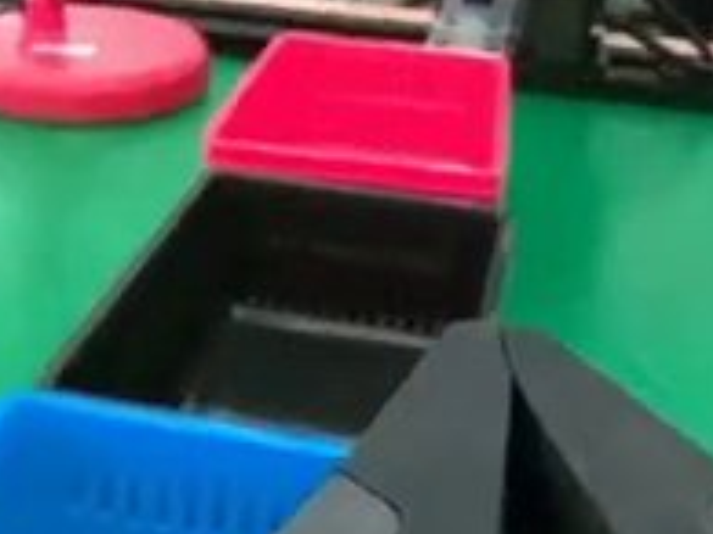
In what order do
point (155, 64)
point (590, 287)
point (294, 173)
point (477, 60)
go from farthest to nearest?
point (155, 64), point (477, 60), point (590, 287), point (294, 173)

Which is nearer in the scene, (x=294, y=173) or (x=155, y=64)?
(x=294, y=173)

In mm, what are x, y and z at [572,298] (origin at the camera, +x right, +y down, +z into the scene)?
(90, 12, 493)

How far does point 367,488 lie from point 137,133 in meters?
0.57

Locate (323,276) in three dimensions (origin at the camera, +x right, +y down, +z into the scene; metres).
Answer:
(-0.012, 0.003, 0.434)

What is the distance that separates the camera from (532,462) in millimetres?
88

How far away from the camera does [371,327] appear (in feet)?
1.43

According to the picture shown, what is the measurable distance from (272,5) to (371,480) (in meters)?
0.76

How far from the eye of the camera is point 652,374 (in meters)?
0.44

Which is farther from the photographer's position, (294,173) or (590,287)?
(590,287)

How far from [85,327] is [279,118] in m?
0.24

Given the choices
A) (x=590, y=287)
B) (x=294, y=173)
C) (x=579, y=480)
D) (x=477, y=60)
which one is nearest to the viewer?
(x=579, y=480)

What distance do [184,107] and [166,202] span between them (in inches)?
4.94

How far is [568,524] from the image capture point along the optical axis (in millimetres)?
79

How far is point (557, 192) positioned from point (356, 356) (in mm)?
206

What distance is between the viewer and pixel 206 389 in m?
0.41

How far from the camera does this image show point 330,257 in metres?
0.43

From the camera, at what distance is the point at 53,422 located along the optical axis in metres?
0.28

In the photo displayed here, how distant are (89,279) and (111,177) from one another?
104 millimetres

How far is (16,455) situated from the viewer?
0.920 feet

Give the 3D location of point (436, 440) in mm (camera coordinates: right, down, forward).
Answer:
(6, 12, 83)

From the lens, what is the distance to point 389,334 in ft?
1.42
